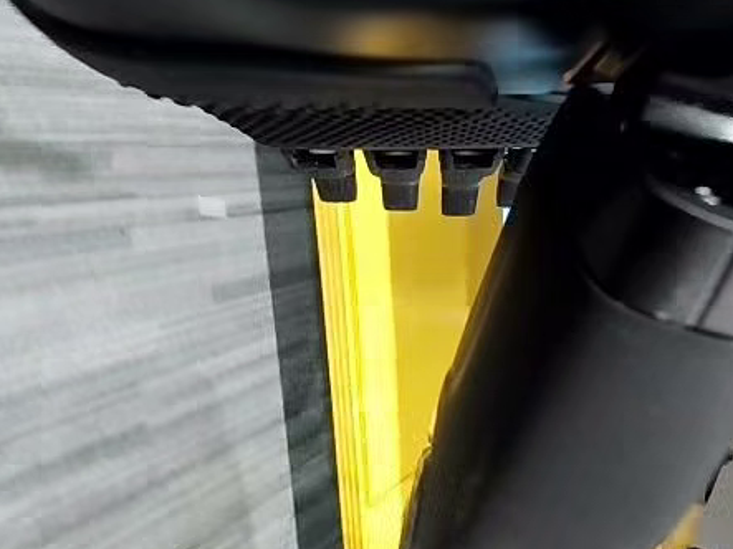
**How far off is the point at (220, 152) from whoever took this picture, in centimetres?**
76.0 centimetres

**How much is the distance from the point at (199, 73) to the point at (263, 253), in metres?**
0.776 metres

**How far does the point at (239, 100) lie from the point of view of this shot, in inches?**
2.9 inches

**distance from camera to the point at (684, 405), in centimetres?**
6.0 centimetres

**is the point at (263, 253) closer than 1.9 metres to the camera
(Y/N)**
Y

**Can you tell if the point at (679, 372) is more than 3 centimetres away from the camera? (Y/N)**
Y

